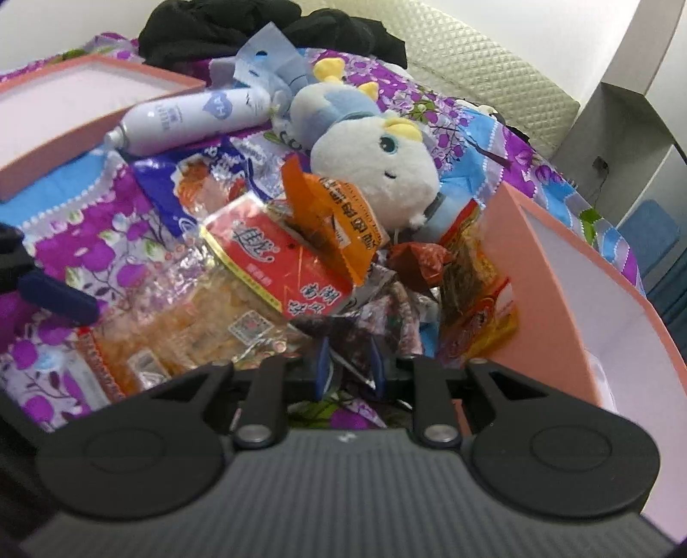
please estimate depth for the dark crinkly wrapper at pixel [365, 326]
a) 10.3 cm b) 17.2 cm c) 28.9 cm
b
Quick check: how far is the surface at [569, 264] from the dark crinkly wrapper at pixel [365, 326]?
a) 27.7 cm b) 18.1 cm
a
Estimate how far the surface at [520, 128] lies from the surface at [123, 214] in the physical scene.
a) 91.0 cm b) 195.9 cm
b
How much distance separates the camera from the surface at [532, 59]?
a) 82.4 cm b) 135.6 cm
b
The surface at [569, 264]: how much farther than the surface at [494, 347]?
a) 29.1 cm b) 13.7 cm c) 61.7 cm
b
Estimate the distance from the camera to the surface at [520, 128].
a) 90.1 cm b) 52.2 cm c) 155.5 cm d) 268.4 cm
c
